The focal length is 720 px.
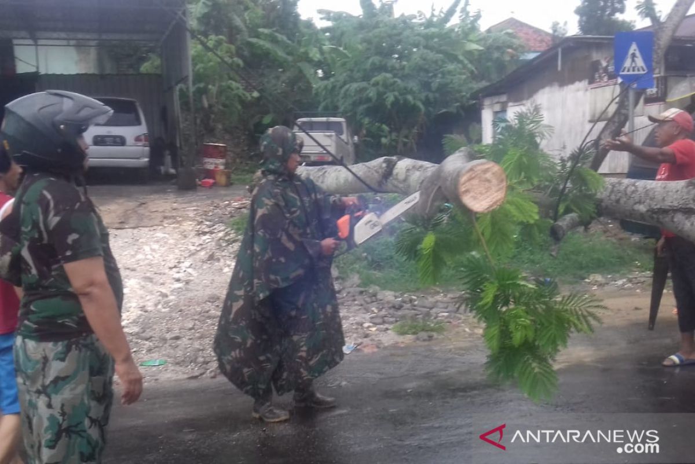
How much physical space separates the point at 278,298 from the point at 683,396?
2.70m

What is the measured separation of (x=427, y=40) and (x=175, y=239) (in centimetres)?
1060

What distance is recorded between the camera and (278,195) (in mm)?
4520

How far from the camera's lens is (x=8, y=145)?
2604mm

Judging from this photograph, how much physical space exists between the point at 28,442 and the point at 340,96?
15063mm

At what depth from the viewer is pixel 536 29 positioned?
38.4m

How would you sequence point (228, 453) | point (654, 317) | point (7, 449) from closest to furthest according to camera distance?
point (7, 449) → point (228, 453) → point (654, 317)

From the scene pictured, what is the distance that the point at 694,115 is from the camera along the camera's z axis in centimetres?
796

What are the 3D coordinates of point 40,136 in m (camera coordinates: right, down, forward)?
(-1.08, -0.33, 2.52)

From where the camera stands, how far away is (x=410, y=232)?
320 cm

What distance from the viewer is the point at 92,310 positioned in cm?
246

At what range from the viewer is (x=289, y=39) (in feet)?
64.4

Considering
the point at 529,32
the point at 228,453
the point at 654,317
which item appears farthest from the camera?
the point at 529,32

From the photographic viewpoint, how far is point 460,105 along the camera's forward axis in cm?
1777

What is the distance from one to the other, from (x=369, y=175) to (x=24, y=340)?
258 cm

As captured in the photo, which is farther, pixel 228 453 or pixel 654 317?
pixel 654 317

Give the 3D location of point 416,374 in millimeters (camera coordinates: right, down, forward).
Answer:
(529, 1087, 5496)

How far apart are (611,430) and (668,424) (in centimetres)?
36

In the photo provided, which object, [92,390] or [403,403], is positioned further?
[403,403]

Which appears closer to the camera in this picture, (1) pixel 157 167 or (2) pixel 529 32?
(1) pixel 157 167

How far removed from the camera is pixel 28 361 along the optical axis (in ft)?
8.34

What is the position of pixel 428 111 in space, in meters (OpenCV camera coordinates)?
(1.95, -2.90, 17.25)

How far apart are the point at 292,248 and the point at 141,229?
5.15 m
